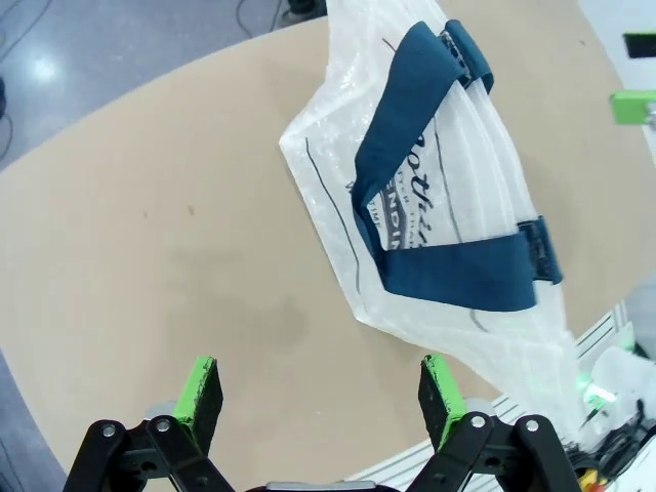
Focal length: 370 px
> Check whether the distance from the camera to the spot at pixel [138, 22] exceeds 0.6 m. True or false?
true
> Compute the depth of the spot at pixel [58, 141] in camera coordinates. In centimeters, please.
about 38.9 cm
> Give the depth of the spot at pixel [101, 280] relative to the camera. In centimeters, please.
about 40.1 cm
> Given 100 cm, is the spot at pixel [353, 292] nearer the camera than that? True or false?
true
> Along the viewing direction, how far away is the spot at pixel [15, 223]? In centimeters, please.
about 37.7 cm
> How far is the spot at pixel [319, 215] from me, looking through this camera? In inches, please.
about 17.2 in
